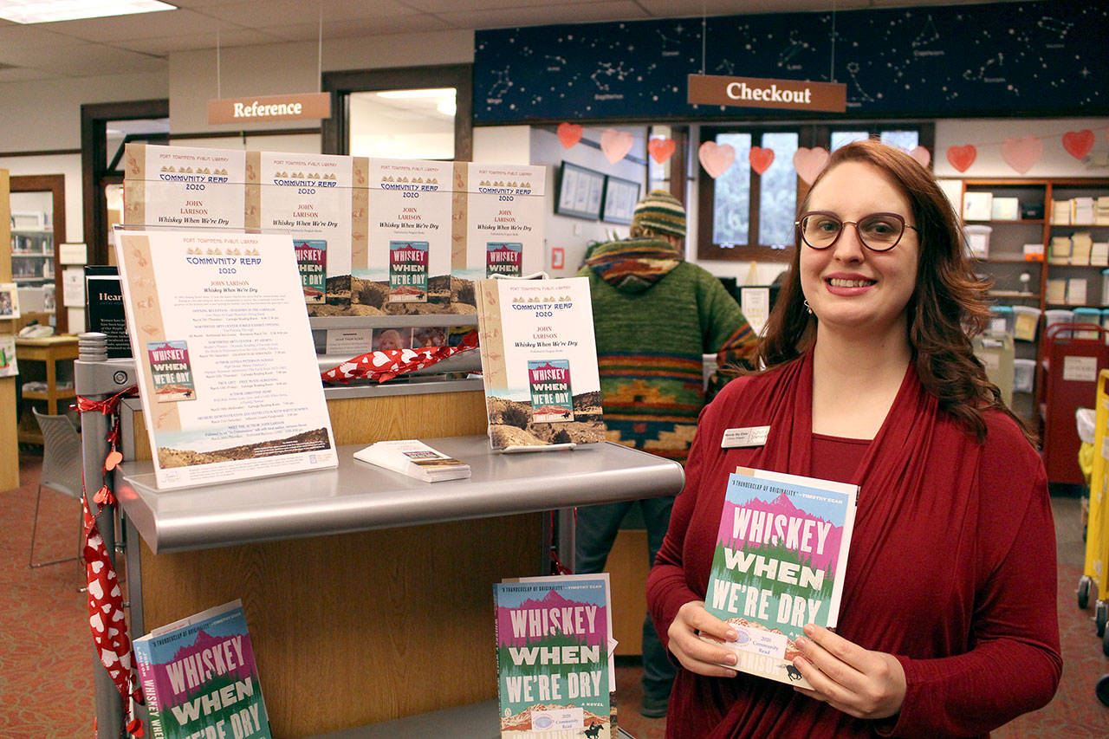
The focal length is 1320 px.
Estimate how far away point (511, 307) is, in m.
1.570
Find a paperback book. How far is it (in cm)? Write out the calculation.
Position in the image: (780, 565)
Edge pixels: (760, 674), (795, 476)
Size in the image = sqrt((795 - 760)^2 + (674 - 476)^2) = 201 px
Physical size ≈ 21.1 cm
Depth = focal length * physical size / size in the image = 1320 * 21.1 / 201 = 138.6 cm
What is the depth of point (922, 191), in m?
1.429
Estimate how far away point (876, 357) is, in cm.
147.0
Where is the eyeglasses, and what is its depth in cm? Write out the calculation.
Position in the image: (864, 226)
Edge pixels: (794, 224), (918, 231)
Size in the image = sqrt((918 - 794)^2 + (231 - 224)^2) = 124 px
Physical size ≈ 13.5 cm
Depth = focal length * physical size / size in the image = 1320 * 13.5 / 124 = 143.7 cm
